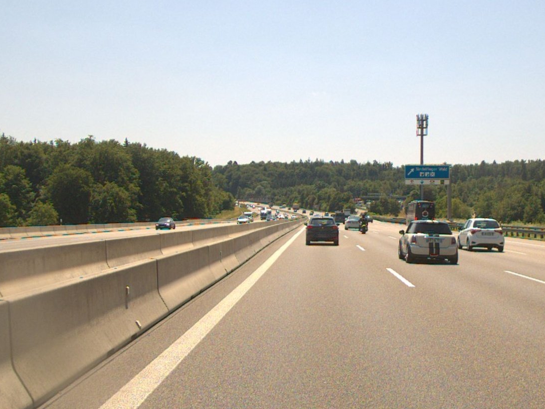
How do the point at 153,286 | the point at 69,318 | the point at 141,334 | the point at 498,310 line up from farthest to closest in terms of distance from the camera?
1. the point at 498,310
2. the point at 153,286
3. the point at 141,334
4. the point at 69,318

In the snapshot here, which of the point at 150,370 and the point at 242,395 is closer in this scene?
the point at 242,395

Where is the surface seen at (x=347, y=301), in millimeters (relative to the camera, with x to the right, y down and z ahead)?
(1363, 1675, 14608)

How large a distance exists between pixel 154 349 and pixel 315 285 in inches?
343

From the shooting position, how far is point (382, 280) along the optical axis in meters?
19.2

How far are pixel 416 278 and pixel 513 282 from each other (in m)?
2.41

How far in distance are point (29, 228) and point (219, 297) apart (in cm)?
5777

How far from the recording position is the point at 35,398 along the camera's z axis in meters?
6.42

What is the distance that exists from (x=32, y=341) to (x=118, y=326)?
249 centimetres

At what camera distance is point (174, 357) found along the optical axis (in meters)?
8.85

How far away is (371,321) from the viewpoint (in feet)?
38.7

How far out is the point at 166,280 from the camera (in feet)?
42.5

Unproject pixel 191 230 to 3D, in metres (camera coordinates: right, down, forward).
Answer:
(-2.92, 0.91, 29.74)

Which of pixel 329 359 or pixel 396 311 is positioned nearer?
pixel 329 359

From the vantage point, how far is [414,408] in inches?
253

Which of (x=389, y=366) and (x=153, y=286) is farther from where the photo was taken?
(x=153, y=286)

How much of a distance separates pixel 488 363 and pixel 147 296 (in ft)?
16.6

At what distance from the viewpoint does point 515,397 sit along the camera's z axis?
6853 millimetres

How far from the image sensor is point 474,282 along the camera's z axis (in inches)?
740

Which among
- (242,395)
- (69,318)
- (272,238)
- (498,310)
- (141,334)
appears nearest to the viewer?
(242,395)

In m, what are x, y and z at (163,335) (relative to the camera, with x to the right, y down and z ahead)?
(-1.38, 1.58, 10.39)

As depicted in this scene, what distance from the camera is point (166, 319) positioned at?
39.3 ft

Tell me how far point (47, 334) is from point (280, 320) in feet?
17.0
